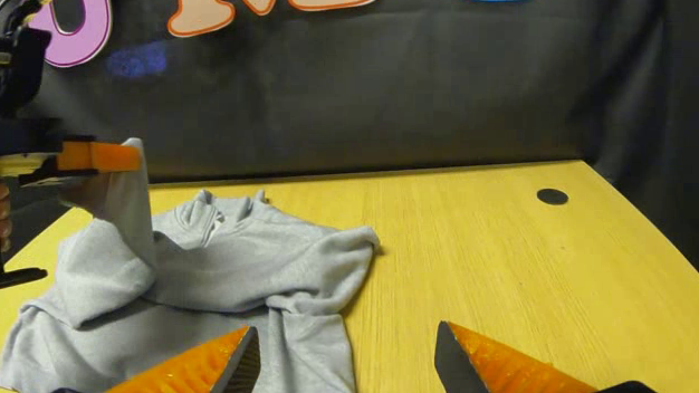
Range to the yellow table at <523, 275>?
It's 0.371 meters away.
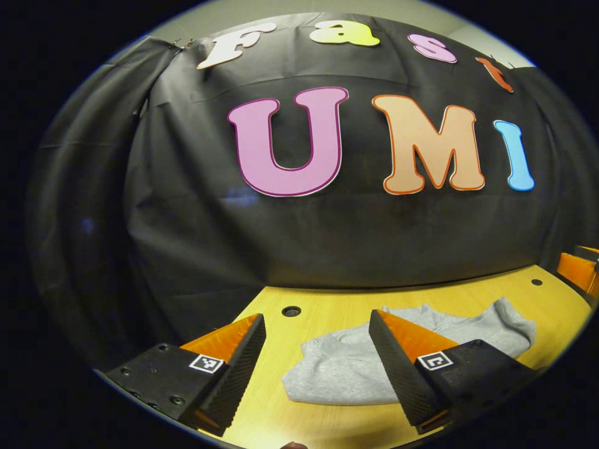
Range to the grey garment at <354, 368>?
It's 0.244 meters away.
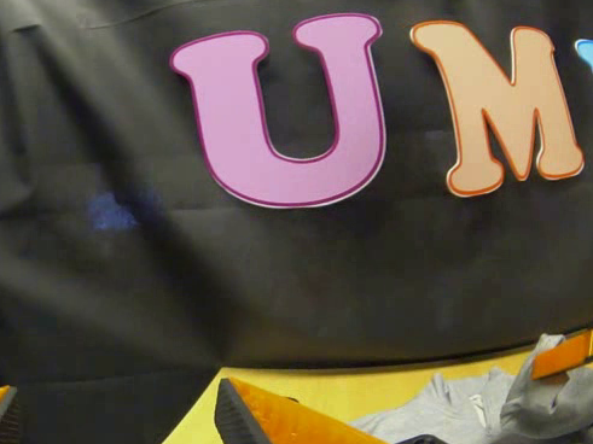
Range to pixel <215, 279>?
It's 0.624 meters away.
